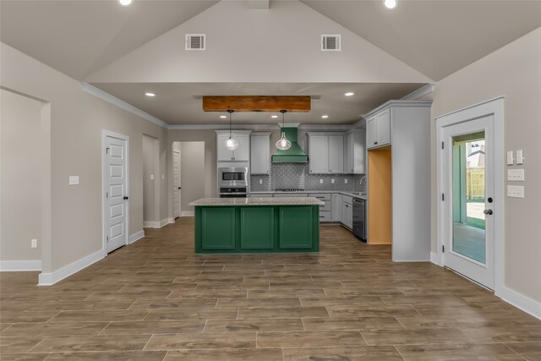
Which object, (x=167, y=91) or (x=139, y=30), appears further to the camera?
(x=167, y=91)

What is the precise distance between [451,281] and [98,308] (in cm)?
407

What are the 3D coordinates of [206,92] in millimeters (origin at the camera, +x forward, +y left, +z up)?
(4625, 1028, 1416)

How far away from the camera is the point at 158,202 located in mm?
7375

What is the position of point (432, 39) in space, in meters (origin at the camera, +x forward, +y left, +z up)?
(3.49, -1.97, 1.72)

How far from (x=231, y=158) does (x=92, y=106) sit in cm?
340

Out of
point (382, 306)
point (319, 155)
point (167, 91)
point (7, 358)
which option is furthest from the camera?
point (319, 155)

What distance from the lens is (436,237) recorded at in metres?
4.30

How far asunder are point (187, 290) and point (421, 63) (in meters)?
4.25

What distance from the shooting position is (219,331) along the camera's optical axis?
8.02ft

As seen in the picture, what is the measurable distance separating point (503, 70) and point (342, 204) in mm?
4631

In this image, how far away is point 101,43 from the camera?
3.63 m

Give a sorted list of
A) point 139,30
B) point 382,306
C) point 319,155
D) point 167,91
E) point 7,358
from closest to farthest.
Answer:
point 7,358
point 382,306
point 139,30
point 167,91
point 319,155

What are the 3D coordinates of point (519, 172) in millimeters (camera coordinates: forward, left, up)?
(2865, -2484, 84)

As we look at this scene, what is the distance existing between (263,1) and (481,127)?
10.4 ft

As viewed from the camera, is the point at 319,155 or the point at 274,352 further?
the point at 319,155

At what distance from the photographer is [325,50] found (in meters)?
4.12

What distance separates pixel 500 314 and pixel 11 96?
21.1 ft

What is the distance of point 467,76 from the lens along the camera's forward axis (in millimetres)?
3605

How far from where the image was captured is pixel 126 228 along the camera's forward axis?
558 centimetres

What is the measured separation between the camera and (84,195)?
429 centimetres

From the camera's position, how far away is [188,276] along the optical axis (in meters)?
3.82

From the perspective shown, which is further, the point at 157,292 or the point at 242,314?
the point at 157,292
